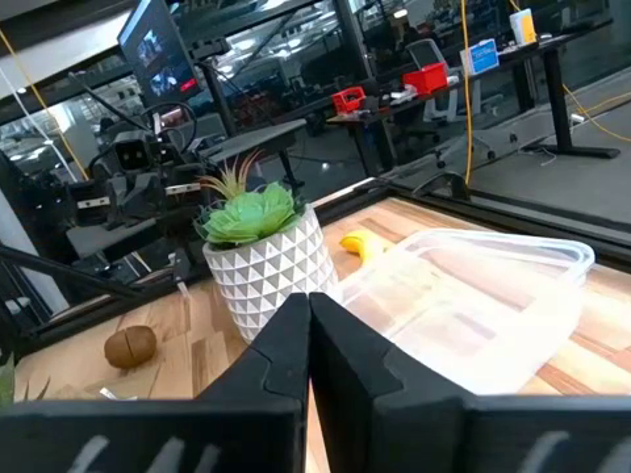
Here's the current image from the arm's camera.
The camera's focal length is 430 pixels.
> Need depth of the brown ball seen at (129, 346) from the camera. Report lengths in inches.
20.9 in or so.
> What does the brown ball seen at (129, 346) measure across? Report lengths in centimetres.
Maybe 6.3 cm.
